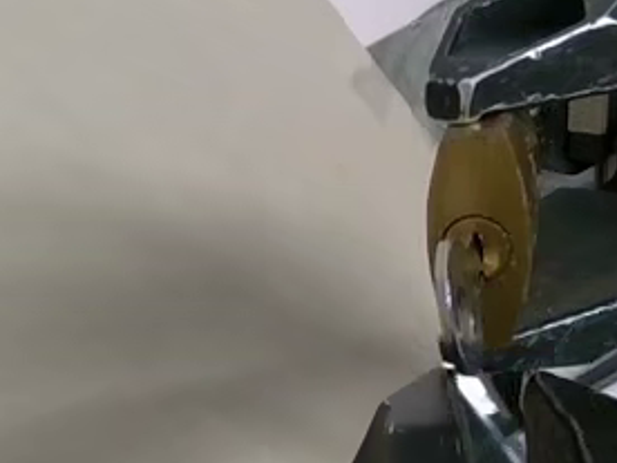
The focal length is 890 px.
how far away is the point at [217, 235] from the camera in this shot 293 mm
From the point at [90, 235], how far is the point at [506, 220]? 158 mm
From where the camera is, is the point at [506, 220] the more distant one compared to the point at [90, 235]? no
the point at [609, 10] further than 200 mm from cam no
